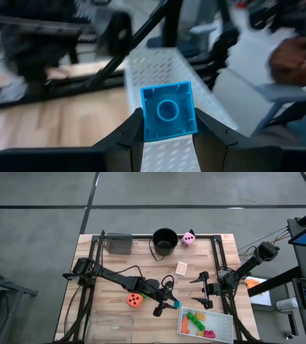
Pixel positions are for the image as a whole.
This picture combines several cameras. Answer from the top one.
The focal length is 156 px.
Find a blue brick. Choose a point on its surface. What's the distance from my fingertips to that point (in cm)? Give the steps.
Where the fingertips would meet: pixel (168, 114), depth ≈ 11.0 cm
Blue brick: pixel (167, 111), depth ≈ 9.3 cm
Ahead = object depth − fingertip depth = 9.3 − 11.0 = -1.7 cm
Right of the fingertips ≈ -0.2 cm
Down from the fingertips ≈ -0.5 cm
Straight-line distance = √(ahead² + right² + down²) = √((-1.7)² + (-0.2)² + (-0.5)²) = 1.8 cm
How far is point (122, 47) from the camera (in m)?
0.203
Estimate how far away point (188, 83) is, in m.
0.090
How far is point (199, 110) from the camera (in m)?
0.100
